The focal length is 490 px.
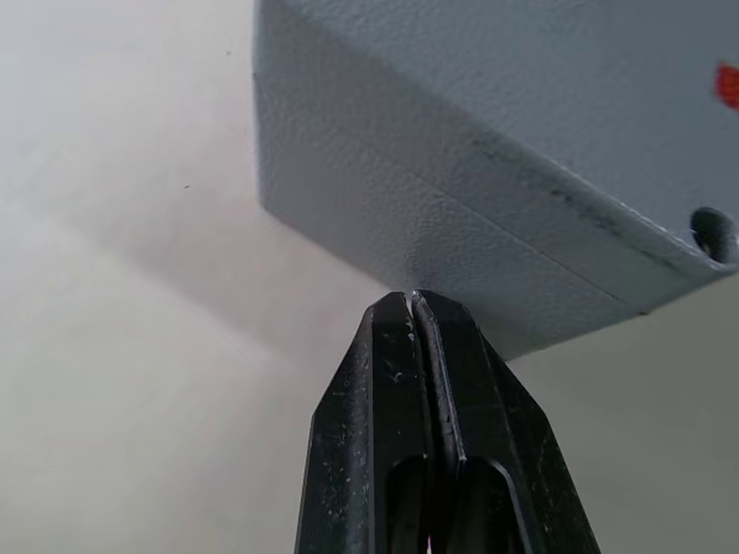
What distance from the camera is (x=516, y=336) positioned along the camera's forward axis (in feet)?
0.303

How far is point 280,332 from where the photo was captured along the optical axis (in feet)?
0.346

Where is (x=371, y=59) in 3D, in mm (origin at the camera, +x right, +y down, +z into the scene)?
(0, -24, 52)

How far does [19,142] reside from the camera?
10.8 centimetres

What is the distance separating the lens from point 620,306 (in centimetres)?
6.7

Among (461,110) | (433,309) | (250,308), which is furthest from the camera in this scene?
(250,308)

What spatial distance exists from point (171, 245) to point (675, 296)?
3.75 inches

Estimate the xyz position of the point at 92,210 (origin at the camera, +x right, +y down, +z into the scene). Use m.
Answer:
(-0.062, -0.015, 0.107)

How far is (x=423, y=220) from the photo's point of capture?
0.072 meters

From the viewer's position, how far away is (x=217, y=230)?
0.110 metres

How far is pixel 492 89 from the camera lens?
0.178 ft

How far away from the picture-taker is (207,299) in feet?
0.345

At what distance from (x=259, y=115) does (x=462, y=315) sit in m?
0.045

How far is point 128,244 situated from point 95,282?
1.1 cm

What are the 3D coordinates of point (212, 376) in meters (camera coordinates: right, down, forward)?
(-0.032, 0.021, 0.100)

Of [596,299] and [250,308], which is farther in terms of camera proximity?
[250,308]

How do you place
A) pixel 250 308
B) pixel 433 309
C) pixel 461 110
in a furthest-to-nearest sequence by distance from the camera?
pixel 250 308
pixel 433 309
pixel 461 110

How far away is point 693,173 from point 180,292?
0.094 meters

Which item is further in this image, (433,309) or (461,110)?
(433,309)

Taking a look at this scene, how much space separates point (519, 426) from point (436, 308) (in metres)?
0.026

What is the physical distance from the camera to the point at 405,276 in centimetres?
9.3

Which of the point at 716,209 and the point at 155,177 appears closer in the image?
the point at 716,209
